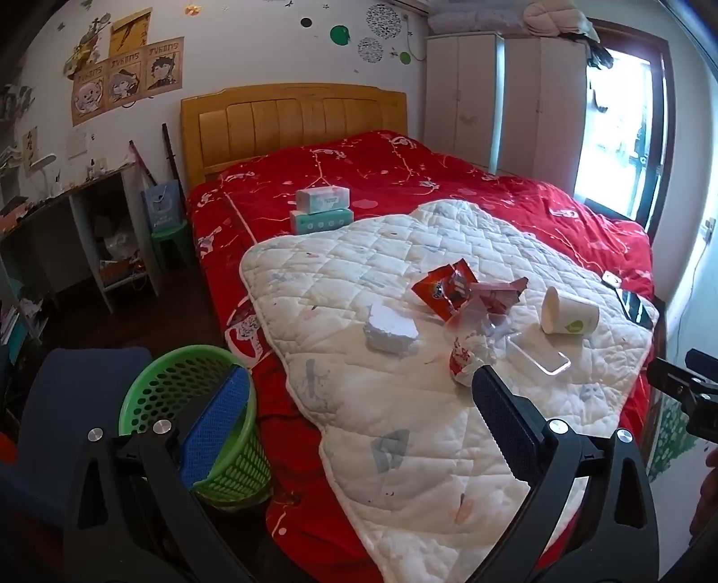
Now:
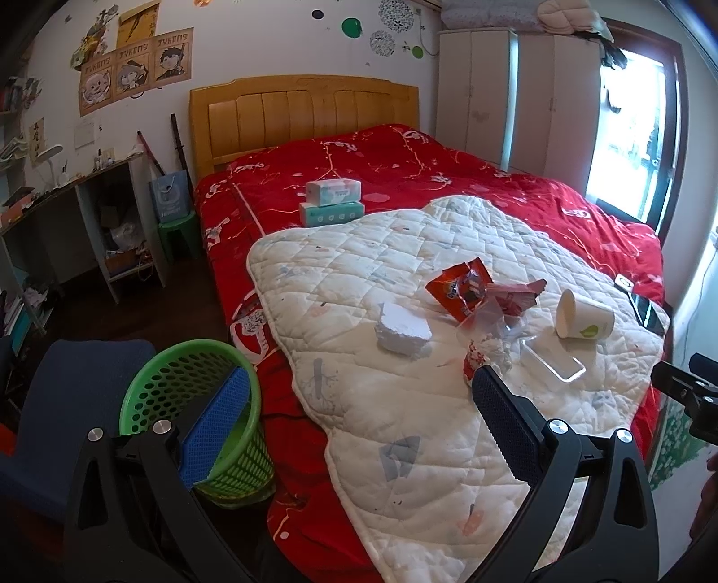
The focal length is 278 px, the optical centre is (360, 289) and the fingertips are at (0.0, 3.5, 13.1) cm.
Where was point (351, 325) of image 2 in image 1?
[341, 327]
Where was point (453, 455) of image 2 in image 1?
[442, 447]
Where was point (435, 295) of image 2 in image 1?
[421, 296]
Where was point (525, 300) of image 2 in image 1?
[509, 298]
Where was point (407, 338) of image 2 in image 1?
[394, 337]
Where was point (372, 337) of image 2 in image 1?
[361, 337]
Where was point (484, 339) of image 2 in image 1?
[468, 336]
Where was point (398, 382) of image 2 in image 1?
[387, 379]
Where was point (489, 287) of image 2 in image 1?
[472, 287]
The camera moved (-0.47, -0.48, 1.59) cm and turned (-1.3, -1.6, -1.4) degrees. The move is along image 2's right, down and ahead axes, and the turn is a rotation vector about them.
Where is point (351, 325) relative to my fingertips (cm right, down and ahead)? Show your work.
Match in image 1: (341, 327)
Lens distortion: small
Without the rotation = (341, 327) rotated by (1.3, 1.6, 1.4) degrees = (348, 320)
Shift in y = 320 - 325 = -5 px, too small to triangulate
Depth ≈ 34.6 cm
Right of the camera = (x - centre x) · depth / focal length = (351 - 360) · 34.6 / 278 = -1.1 cm
Down from the camera = (y - centre y) · depth / focal length = (325 - 289) · 34.6 / 278 = 4.5 cm
Offset = (right, down, depth) - fingertips = (-1.1, 4.5, 34.6) - (0.0, 3.5, 13.1) = (-1.1, 1.0, 21.5) cm
Would closing now pinch that exact spot? no
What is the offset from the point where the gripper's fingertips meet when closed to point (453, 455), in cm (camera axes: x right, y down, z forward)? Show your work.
Match in image 1: (442, 447)
Lens distortion: too large to triangulate
Depth ≈ 21.3 cm
Right of the camera ≈ 8.6 cm
Down from the camera ≈ 15.4 cm
Offset = (right, down, depth) - fingertips = (8.6, 15.4, 21.3) - (0.0, 3.5, 13.1) = (8.6, 11.9, 8.2) cm
Would closing now pinch that exact spot? no
